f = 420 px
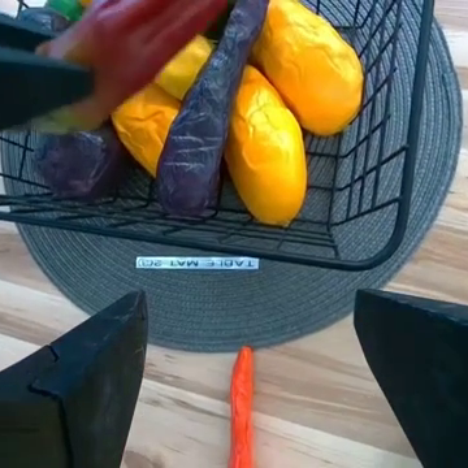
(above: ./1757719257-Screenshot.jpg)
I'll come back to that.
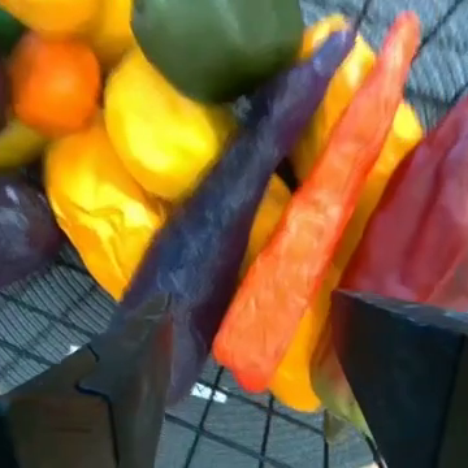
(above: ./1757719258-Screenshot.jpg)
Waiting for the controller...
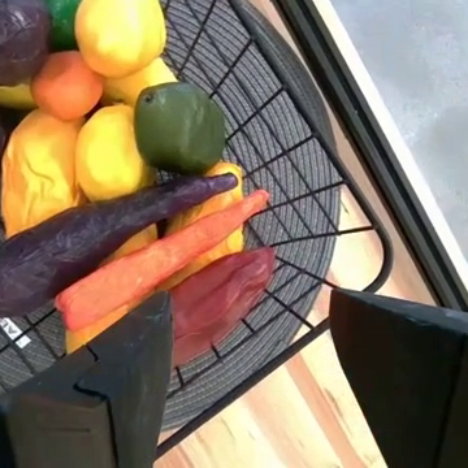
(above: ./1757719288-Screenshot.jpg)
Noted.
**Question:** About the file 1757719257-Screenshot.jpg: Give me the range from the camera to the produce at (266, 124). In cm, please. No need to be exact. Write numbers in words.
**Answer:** Twenty-seven centimetres

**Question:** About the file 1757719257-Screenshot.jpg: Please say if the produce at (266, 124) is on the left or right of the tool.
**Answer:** Right

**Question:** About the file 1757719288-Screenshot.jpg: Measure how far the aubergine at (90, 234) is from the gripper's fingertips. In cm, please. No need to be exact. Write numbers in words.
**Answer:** Fifteen centimetres

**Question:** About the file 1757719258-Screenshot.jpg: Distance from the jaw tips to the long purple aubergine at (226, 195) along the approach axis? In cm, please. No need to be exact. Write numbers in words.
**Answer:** Five centimetres

